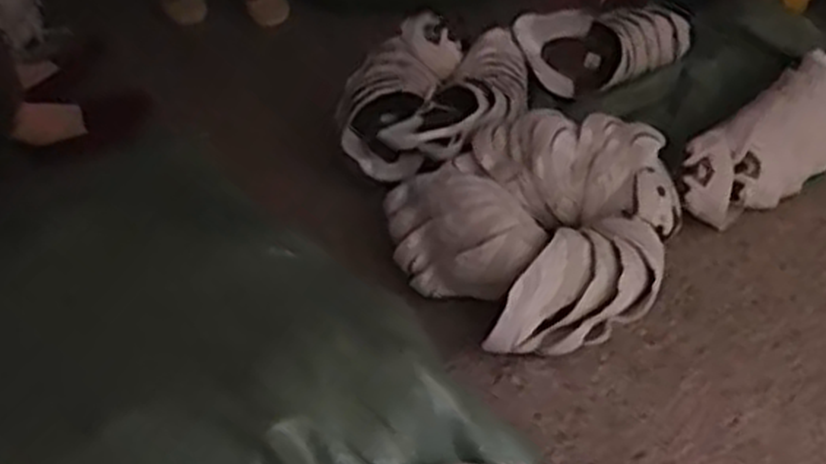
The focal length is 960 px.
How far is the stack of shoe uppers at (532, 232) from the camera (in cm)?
134.1
